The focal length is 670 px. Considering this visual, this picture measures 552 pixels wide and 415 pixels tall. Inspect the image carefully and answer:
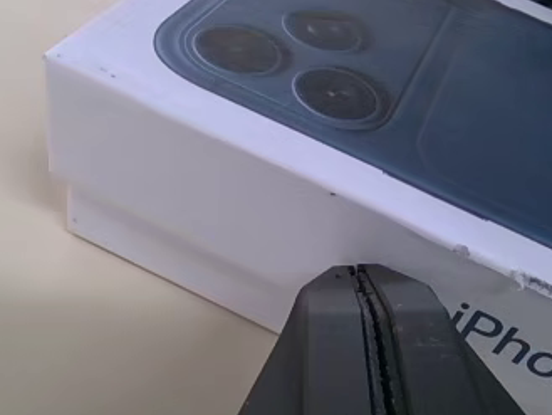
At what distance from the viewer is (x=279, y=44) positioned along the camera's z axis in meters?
0.116

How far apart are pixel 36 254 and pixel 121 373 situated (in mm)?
30

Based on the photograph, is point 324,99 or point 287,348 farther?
point 324,99

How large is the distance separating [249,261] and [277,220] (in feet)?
0.042

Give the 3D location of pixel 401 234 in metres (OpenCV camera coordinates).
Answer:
(0.018, 0.004, 0.093)

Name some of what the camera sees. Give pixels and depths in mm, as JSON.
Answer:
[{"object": "white box", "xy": [163, 247], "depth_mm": 122}]

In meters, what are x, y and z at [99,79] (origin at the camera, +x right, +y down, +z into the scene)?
(-0.026, -0.019, 0.100)

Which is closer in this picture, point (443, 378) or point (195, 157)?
point (443, 378)

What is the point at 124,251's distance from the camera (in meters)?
0.127

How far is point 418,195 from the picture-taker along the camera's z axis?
9.7cm

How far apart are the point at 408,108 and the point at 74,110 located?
0.054 meters

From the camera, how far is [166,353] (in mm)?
117

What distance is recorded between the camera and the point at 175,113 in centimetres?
9.8

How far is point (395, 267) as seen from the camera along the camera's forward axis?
9.6cm

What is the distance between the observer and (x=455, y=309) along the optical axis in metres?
0.095

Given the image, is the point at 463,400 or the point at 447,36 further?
the point at 447,36

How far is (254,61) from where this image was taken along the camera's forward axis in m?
0.111
